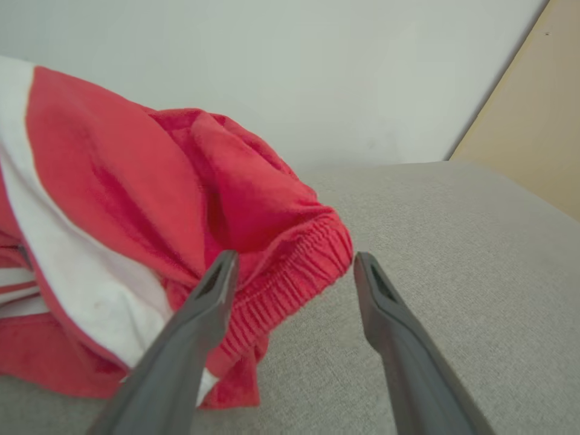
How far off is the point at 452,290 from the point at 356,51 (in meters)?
0.528

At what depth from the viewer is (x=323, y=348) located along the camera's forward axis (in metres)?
0.178

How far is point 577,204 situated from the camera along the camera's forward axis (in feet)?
2.149

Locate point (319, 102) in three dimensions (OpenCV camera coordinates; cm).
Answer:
(6.2, -23.9, 63.2)

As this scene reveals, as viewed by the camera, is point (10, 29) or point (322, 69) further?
point (322, 69)

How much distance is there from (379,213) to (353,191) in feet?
0.157

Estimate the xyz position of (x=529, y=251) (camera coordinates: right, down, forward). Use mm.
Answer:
(296, 41, 346)

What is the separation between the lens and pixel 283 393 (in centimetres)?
15.2

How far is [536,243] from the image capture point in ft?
1.205

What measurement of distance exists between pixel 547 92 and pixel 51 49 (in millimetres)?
929

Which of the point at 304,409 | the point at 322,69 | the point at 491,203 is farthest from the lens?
the point at 322,69

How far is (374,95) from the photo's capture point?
0.704 metres

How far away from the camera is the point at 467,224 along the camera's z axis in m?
0.366

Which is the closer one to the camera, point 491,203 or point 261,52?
point 491,203

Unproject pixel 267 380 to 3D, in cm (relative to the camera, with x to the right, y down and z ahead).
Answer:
(-1.3, 9.0, 15.6)

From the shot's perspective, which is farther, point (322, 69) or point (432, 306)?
point (322, 69)

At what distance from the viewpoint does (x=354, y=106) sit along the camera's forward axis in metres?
0.692

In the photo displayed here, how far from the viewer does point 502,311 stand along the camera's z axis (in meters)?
0.247

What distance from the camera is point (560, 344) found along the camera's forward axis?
229mm

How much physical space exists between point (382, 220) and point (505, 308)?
0.143 meters

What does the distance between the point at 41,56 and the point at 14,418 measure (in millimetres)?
409

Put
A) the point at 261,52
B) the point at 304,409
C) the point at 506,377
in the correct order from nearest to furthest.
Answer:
1. the point at 304,409
2. the point at 506,377
3. the point at 261,52

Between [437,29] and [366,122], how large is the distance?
0.251 m
